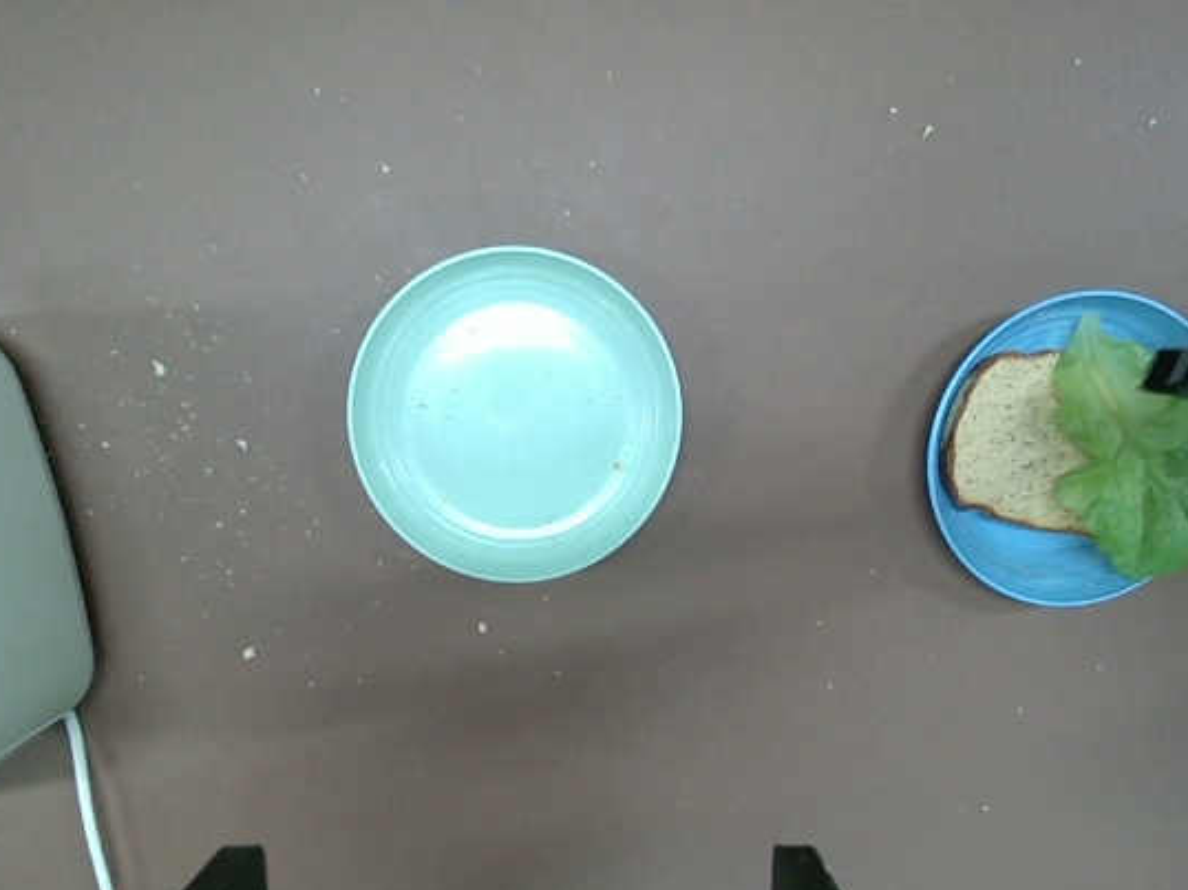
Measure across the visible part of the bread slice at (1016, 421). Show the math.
Actual size ≈ 10.4 cm
Edges: (1016, 354), (1016, 522)
Apparent size = 522 - 354 = 168 px
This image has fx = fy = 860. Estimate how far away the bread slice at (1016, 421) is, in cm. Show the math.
Distance from the camera = focal length * actual size / apparent size = 860 * 10.4 / 168 = 53.2 cm
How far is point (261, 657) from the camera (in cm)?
55.0
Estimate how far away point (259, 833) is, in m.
0.573
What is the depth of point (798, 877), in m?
0.134
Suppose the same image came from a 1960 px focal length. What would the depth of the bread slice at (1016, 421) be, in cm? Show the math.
Distance from the camera = focal length * actual size / apparent size = 1960 * 10.4 / 168 = 121.3 cm
